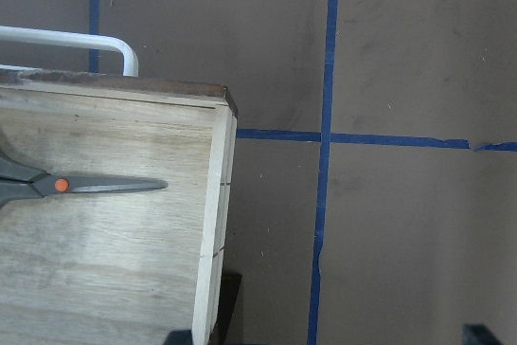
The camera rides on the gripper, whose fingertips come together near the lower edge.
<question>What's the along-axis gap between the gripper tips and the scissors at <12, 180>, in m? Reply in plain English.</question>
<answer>Looking down the gripper's axis, the fingertips are behind the scissors at <12, 180> by 0.190 metres.</answer>
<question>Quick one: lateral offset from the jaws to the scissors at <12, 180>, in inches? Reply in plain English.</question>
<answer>For the fingers to line up with the scissors at <12, 180>, the hand should shift 9.3 inches left.</answer>
